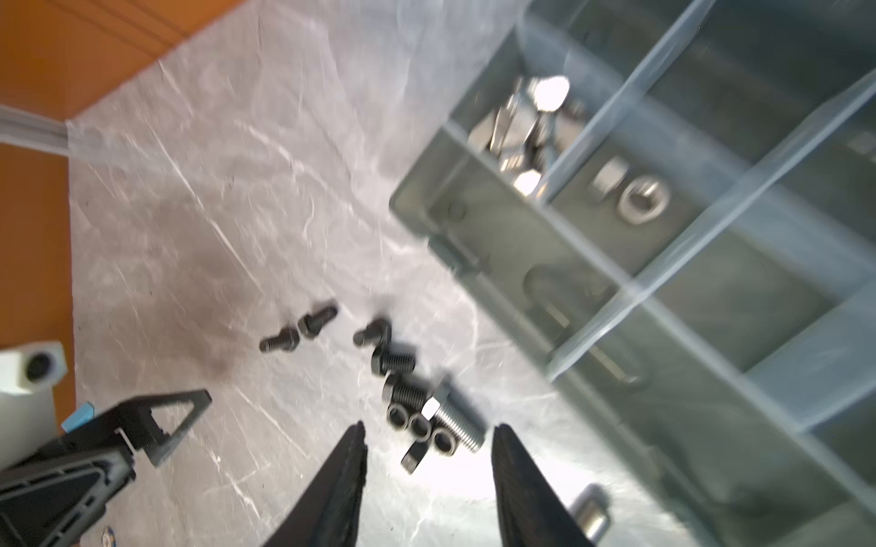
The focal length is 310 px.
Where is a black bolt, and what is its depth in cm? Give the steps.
Position in the image: (311, 323)
Edges: (301, 334), (330, 305)
Size in pixels = sqrt((330 - 301)^2 + (334 - 305)^2) = 41 px
Actual size ≈ 3.6 cm
Depth = focal length * actual size / size in pixels = 310 * 3.6 / 41 = 27.2 cm
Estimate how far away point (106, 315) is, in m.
0.491
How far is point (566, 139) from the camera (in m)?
0.195
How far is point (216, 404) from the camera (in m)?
0.374
